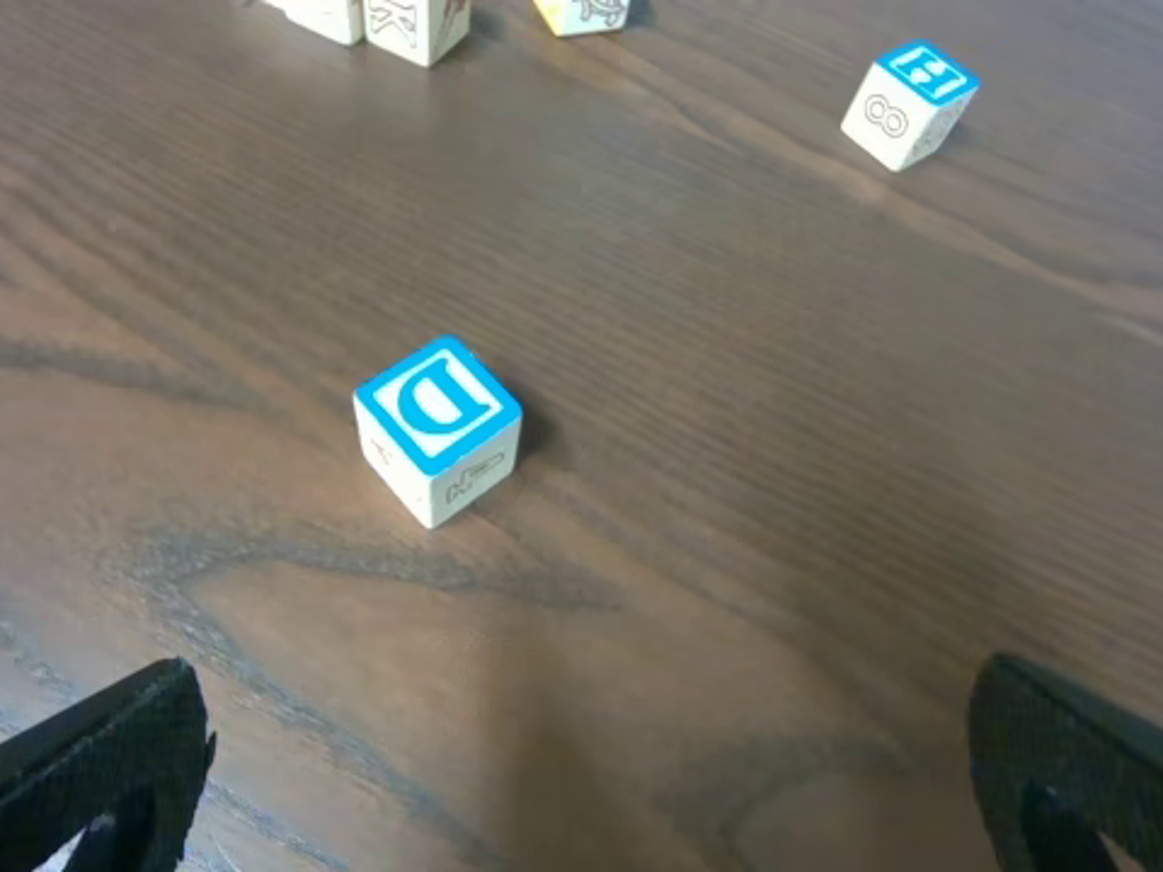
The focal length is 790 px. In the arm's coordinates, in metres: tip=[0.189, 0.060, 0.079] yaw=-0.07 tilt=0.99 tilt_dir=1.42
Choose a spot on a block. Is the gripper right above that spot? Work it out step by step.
Block: pixel (439, 415)
Spot straight below the gripper: (518, 809)
Gap right in the picture ≈ -0.025 m
Gap up in the picture ≈ 0.079 m
Picture right, in the arm's axes = (cos(yaw), sin(yaw)) = (cos(-0.07), sin(-0.07)) = (0.998, -0.070)
Picture up, in the arm's axes = (-sin(yaw), cos(yaw)) = (0.070, 0.998)
Move = gap right × picture right + gap up × picture up = -0.025 × (0.998, -0.070) + 0.079 × (0.070, 0.998) = (-0.019, 0.081) m
New position = tip + move = (0.189, 0.060) + (-0.019, 0.081) = (0.170, 0.141) m
Distance to move = √((-0.019)² + 0.081²) = 0.083 m
Lined up (within 0.02 m)? 0.083 ≥ 0.02, so no
